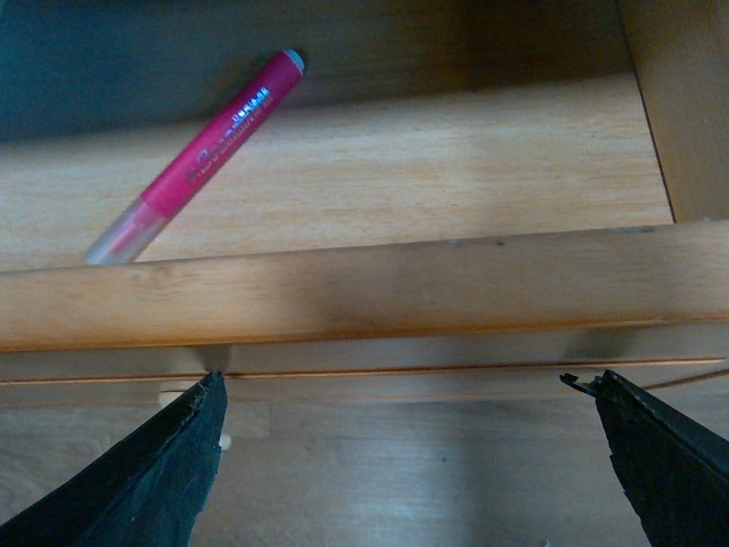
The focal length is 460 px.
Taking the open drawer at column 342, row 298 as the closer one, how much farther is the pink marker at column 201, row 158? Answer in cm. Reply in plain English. 12.3 cm behind.
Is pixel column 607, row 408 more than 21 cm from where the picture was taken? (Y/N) N
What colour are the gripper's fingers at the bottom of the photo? They are a dark blue-black colour.
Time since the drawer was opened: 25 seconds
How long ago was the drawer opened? 25 seconds ago
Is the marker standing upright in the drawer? No, it's lying on its side.
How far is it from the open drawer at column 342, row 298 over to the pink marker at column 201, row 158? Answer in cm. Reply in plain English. Close to 15.0 cm.
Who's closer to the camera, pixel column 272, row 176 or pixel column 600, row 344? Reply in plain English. Pixel column 600, row 344, it seems.
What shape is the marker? It is a long, thin cylinder.
